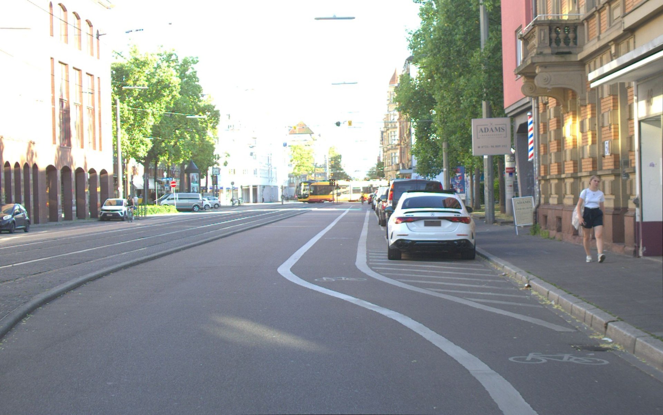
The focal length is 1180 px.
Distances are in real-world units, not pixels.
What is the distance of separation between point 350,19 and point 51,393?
4031cm

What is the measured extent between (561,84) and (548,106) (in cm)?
763

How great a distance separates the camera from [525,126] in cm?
4054

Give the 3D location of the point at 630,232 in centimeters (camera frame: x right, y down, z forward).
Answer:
(622, 59, 2450)

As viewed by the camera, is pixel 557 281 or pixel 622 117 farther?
pixel 622 117

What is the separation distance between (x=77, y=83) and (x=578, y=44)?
56.0m

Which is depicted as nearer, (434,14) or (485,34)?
(485,34)

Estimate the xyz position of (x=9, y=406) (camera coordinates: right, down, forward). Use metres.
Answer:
(-2.32, 1.47, 8.59)

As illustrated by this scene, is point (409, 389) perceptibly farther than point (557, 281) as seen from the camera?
No

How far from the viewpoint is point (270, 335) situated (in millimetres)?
12923

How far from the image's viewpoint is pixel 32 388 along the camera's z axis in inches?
365

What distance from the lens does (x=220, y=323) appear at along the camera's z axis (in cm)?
1393

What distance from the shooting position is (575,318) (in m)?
15.0

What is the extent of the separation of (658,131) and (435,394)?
1422 cm

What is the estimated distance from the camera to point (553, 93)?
29991 mm

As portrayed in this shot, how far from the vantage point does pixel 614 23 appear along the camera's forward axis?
83.0 ft

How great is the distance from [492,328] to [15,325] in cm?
546

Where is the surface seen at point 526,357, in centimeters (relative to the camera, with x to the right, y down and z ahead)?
(191, 148, 1149)

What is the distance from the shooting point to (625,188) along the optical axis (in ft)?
80.6

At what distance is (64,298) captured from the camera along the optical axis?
659 inches

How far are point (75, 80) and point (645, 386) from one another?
72.4 meters

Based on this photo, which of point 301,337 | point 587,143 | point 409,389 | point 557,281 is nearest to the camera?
point 409,389

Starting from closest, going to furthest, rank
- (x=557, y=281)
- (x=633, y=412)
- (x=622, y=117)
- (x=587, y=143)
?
(x=633, y=412) < (x=557, y=281) < (x=622, y=117) < (x=587, y=143)
